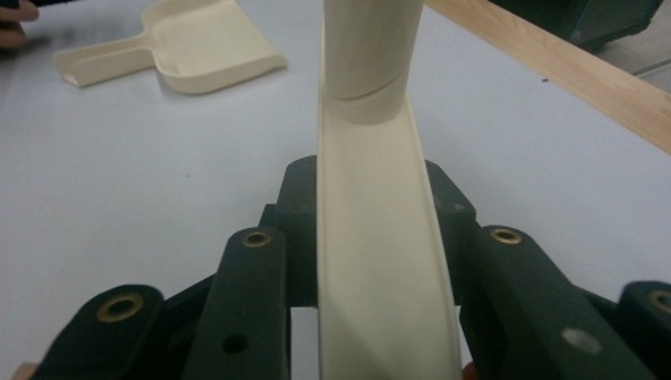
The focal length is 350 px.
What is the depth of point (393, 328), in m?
0.07
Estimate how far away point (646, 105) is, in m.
0.28
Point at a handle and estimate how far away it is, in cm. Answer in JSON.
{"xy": [89, 65], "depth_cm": 29.5}
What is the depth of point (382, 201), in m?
0.08
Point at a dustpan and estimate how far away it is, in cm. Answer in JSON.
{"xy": [201, 43], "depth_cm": 34.2}
